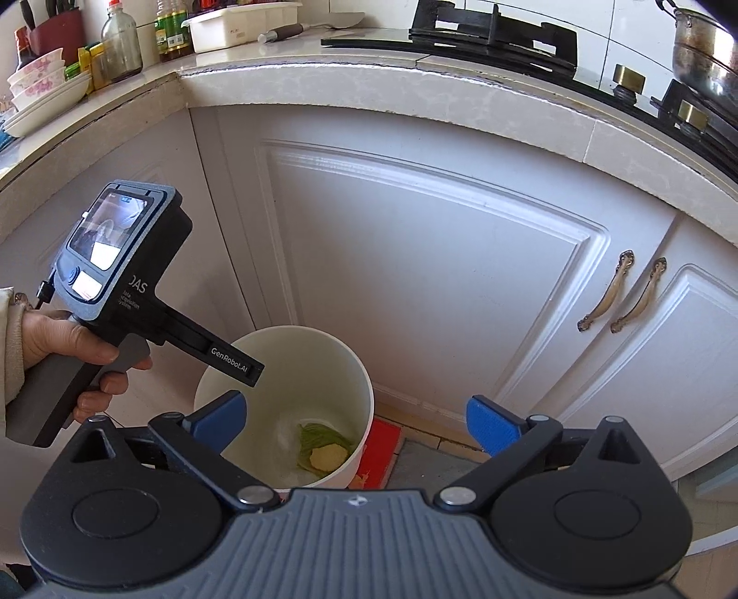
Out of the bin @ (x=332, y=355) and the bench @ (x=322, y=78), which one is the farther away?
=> the bin
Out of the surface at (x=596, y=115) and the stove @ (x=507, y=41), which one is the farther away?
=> the stove @ (x=507, y=41)
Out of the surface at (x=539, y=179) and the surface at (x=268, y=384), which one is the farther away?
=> the surface at (x=268, y=384)
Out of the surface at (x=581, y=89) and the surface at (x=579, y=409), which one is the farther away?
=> the surface at (x=579, y=409)
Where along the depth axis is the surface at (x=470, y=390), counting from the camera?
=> roughly 24.6 in
